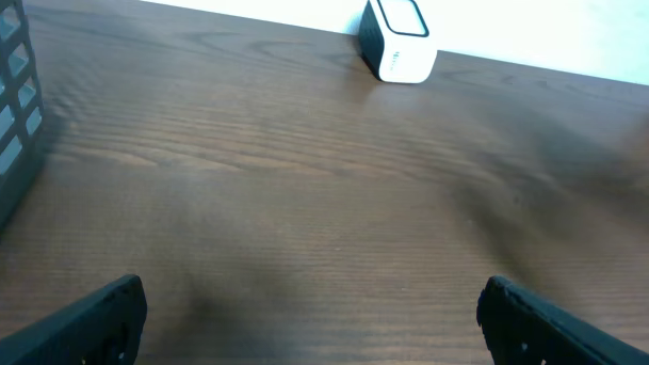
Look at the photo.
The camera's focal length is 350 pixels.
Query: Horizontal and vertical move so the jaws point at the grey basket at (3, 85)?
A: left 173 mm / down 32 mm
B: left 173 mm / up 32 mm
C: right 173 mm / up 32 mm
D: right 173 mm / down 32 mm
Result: B
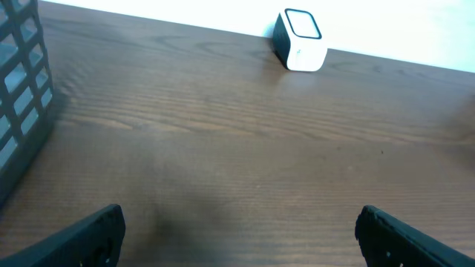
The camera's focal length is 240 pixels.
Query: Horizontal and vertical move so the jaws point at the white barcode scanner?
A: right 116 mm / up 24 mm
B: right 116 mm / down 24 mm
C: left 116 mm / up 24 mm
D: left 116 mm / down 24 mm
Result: A
